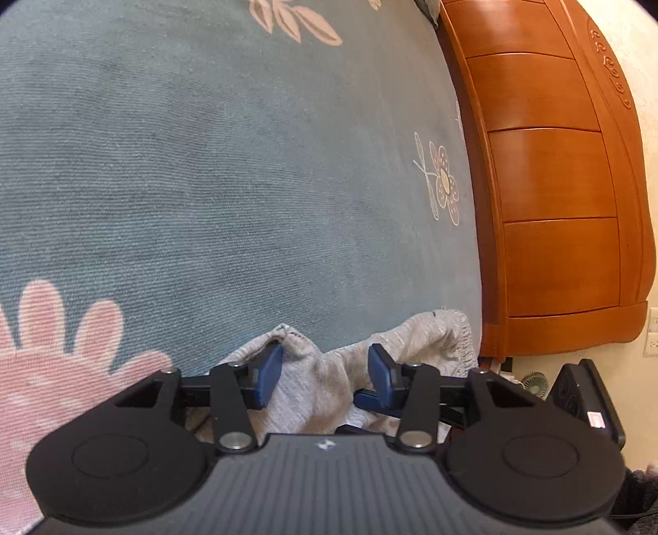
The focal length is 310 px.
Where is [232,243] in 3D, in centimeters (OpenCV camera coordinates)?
(-4.2, -1.5, 13.1)

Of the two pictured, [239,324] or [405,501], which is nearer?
[405,501]

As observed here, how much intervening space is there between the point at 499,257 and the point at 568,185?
11.73 inches

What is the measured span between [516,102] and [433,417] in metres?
0.928

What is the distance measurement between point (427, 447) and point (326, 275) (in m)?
0.138

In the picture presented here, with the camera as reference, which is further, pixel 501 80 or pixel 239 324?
pixel 501 80

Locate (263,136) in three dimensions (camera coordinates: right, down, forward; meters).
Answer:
(-0.033, -0.073, 0.147)

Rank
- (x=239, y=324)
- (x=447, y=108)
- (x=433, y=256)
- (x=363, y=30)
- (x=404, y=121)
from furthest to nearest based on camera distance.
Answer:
(x=447, y=108) > (x=433, y=256) > (x=404, y=121) > (x=363, y=30) > (x=239, y=324)

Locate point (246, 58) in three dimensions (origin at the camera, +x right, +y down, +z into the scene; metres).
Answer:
(-0.044, -0.121, 0.134)

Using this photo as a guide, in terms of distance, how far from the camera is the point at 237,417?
0.068 m

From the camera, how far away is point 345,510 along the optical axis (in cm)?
4.0

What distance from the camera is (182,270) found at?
111 millimetres

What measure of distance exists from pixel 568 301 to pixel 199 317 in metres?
0.906

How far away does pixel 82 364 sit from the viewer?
7.5 cm

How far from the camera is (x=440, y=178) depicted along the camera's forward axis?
449 millimetres

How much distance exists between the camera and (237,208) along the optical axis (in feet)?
0.438

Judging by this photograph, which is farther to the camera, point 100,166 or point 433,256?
point 433,256

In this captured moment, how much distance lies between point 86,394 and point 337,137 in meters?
0.209

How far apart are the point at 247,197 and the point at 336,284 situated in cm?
8.3

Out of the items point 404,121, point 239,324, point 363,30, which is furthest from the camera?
point 404,121

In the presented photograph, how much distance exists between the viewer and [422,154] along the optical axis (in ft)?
1.240

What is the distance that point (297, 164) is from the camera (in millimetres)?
168

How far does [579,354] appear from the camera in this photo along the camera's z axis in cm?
69.5
